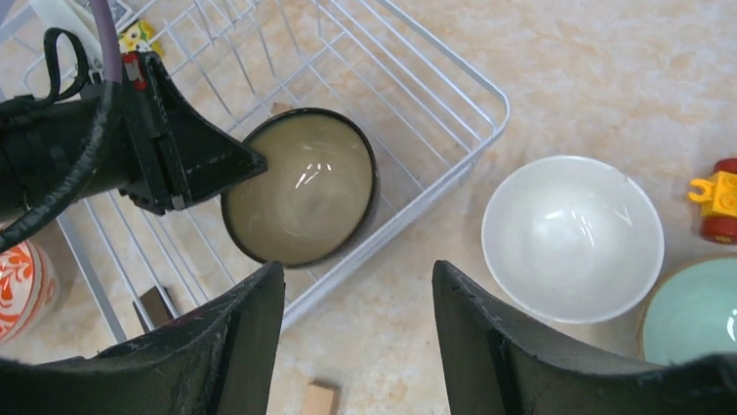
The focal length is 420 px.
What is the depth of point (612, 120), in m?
0.365
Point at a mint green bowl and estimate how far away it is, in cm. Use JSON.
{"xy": [712, 312], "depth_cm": 28.5}
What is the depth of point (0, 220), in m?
0.216
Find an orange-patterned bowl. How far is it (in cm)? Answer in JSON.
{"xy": [8, 286], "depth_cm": 44.0}
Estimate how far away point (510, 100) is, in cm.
39.0
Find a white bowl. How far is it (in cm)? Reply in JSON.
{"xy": [571, 228], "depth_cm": 33.8}
